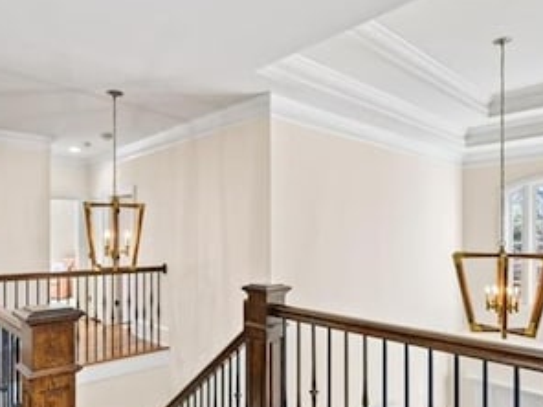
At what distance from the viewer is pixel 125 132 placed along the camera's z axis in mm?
5962

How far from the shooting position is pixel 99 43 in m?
3.22

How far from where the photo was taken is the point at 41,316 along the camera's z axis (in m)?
1.69

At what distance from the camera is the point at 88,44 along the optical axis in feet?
10.6

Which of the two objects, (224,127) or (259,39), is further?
(224,127)

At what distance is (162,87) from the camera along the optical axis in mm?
4156

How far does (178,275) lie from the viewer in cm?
529

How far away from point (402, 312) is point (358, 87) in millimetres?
2825

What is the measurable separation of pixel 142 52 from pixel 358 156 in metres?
2.72

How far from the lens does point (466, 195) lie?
695 cm

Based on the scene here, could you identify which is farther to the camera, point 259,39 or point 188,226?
point 188,226

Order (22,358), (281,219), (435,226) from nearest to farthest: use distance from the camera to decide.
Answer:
(22,358), (281,219), (435,226)

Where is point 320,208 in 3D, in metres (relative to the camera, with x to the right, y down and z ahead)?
(0.46, 0.07, 4.72)

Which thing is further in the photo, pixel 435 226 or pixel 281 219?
pixel 435 226

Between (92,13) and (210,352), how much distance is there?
10.9 feet

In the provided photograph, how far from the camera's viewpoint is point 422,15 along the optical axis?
3519 millimetres

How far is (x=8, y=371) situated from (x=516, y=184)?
6.25 meters

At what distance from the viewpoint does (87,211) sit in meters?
4.20

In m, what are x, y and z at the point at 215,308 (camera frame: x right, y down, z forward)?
(-0.60, 1.10, 4.72)

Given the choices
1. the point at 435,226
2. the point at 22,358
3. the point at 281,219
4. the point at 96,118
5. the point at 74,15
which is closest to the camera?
the point at 22,358

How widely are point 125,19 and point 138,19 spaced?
0.26 feet

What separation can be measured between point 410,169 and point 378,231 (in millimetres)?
1041

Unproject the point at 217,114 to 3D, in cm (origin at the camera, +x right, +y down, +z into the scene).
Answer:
(-58, -90, 489)
